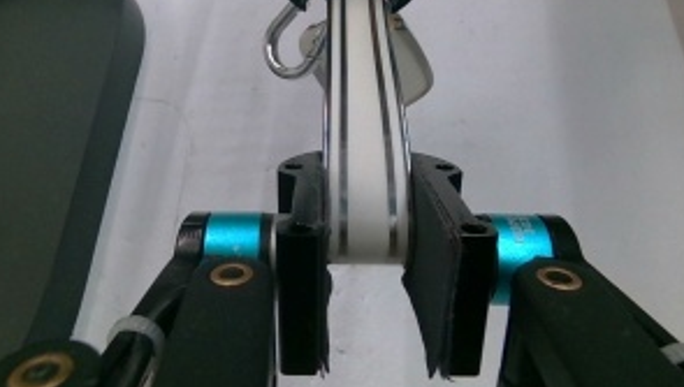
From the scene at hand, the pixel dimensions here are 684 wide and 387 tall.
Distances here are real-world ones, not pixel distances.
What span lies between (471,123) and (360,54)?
7.15 inches

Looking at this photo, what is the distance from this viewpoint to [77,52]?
11.35 inches

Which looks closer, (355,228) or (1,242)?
(355,228)

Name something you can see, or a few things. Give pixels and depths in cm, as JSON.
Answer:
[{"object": "white key fob", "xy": [362, 126], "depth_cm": 8.6}]

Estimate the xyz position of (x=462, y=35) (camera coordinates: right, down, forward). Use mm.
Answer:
(68, -90, 287)

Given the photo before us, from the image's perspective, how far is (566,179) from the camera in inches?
9.86

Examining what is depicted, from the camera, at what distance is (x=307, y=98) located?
0.273m

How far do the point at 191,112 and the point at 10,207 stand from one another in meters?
0.105

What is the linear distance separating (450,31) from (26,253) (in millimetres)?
255

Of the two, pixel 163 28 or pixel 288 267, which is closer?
pixel 288 267

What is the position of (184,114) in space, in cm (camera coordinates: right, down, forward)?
(-8.7, -4.4, 27.2)

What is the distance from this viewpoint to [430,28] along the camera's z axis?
0.289 m

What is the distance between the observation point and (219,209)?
0.818 feet

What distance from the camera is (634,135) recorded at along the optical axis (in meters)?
0.259

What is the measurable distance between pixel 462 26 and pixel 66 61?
234 millimetres

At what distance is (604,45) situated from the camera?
28.1 cm

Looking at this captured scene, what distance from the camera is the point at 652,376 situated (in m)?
0.053
